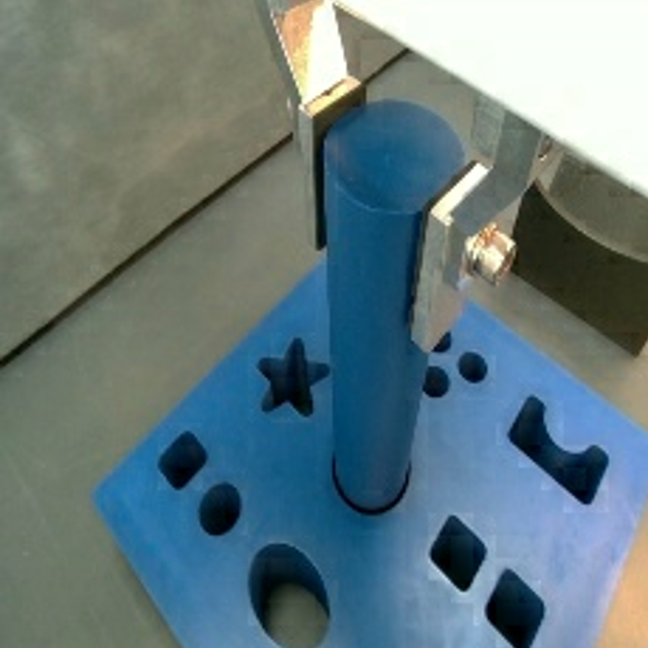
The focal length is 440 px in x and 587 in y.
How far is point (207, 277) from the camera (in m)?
0.384
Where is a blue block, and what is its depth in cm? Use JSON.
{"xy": [488, 587], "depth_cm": 21.4}
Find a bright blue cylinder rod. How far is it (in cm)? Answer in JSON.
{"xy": [384, 164], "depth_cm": 12.3}
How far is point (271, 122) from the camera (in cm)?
46.9
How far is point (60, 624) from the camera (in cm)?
25.2
